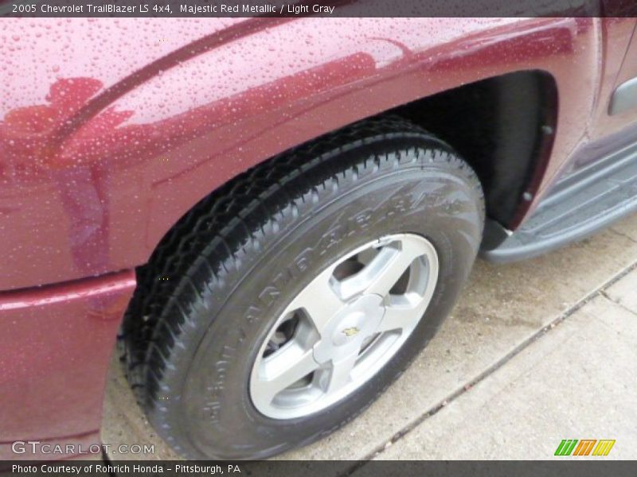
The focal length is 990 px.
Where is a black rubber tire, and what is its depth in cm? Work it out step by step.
Location: (275, 264)
Edge pixels: (145, 407), (444, 143)
Size in pixels = sqrt((444 - 145)^2 + (407 - 143)^2) = 399 px
Physical size: about 67.0 cm
Distance = focal length * physical size / size in pixels = 990 * 67.0 / 399 = 166.2 cm
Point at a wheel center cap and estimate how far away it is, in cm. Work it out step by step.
Location: (349, 328)
Edge pixels: (316, 360), (381, 297)
Size in pixels = sqrt((381 - 316)^2 + (360 - 297)^2) = 91 px
Physical size: about 17.0 cm
Distance = focal length * physical size / size in pixels = 990 * 17.0 / 91 = 184.9 cm
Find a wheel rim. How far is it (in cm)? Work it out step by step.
Location: (343, 326)
Edge pixels: (259, 410), (429, 242)
Size in pixels = sqrt((429 - 259)^2 + (410 - 242)^2) = 239 px
Physical size: about 44.9 cm
Distance = focal length * physical size / size in pixels = 990 * 44.9 / 239 = 186.0 cm
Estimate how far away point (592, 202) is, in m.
2.23
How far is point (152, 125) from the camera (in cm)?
137.0
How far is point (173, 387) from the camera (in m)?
1.67
